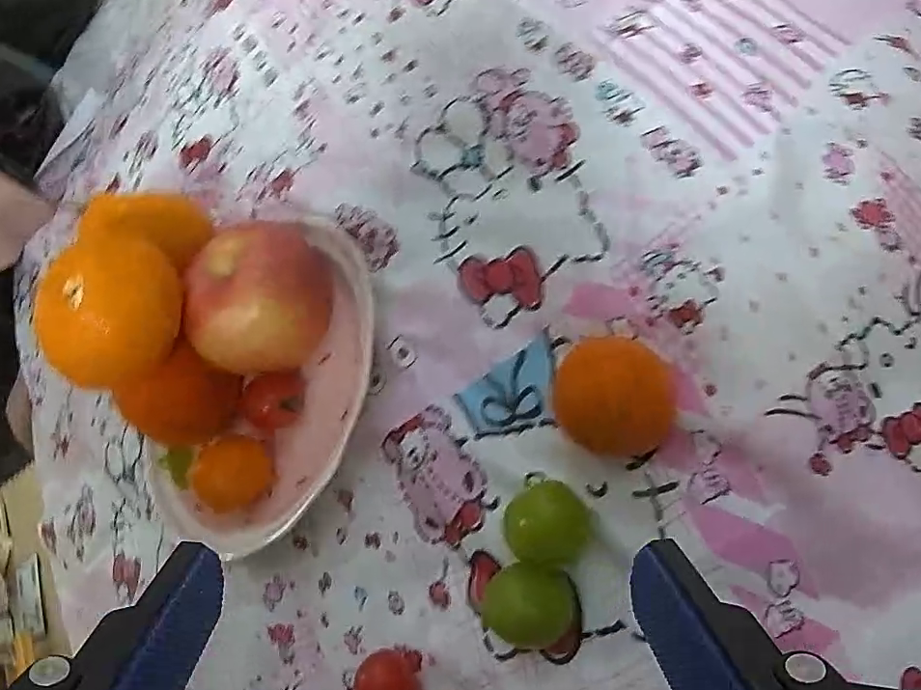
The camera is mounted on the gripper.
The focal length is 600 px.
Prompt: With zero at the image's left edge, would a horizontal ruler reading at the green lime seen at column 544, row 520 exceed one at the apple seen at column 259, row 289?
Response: Yes.

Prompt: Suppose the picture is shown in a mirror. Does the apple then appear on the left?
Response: No.

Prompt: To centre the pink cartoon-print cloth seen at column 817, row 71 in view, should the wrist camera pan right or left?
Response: Right.

